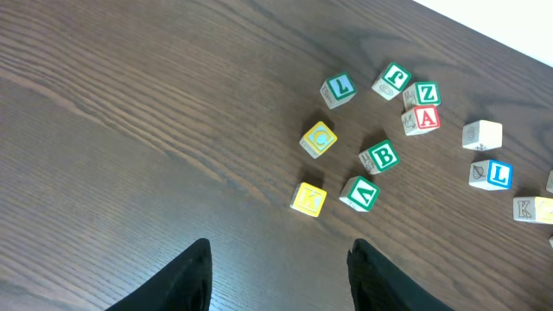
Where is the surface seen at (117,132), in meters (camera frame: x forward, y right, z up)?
(0.332, -0.192, 0.028)

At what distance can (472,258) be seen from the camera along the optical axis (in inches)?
13.57

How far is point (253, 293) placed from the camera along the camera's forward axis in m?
0.314

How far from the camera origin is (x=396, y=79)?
1.132ft

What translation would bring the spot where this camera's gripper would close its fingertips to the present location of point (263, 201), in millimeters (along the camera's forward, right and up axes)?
(238, -17, -21)

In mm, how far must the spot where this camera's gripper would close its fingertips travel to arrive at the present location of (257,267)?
244

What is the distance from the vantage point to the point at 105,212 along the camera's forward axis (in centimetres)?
31.4

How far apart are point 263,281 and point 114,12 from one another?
38.3 cm

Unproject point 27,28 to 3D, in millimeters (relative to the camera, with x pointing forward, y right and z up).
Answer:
(344, -312, 158)

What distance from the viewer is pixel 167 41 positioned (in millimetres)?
358

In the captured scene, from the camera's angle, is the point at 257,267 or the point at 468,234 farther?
the point at 468,234

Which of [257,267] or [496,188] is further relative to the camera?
[496,188]

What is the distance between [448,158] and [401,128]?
0.073 m

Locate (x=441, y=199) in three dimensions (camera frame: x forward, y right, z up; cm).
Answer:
(35.5, 20.7, -5.5)

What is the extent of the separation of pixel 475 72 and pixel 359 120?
0.190 meters

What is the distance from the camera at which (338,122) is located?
14.16 inches

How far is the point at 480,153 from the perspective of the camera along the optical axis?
37.1 centimetres

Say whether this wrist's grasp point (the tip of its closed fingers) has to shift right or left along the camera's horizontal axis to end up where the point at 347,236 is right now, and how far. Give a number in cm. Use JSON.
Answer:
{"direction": "right", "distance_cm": 8.3}

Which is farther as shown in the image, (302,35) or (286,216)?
(302,35)

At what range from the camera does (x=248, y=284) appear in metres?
0.315

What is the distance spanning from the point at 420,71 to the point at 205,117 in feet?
0.972

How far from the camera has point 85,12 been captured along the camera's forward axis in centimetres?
35.5

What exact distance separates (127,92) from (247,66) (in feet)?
0.495

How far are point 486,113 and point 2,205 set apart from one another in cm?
60.5

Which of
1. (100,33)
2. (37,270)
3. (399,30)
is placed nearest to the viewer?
(37,270)

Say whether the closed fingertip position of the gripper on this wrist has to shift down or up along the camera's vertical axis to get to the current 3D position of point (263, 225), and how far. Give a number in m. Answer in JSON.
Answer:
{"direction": "down", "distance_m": 0.047}

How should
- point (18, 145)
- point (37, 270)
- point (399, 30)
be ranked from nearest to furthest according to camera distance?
point (37, 270), point (18, 145), point (399, 30)
